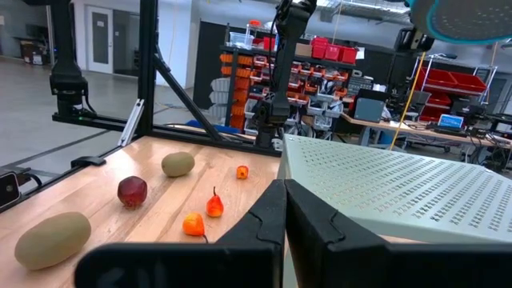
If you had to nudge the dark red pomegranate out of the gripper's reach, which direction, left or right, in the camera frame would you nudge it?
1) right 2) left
2
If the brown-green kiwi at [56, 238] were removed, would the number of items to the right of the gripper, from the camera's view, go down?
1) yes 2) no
2
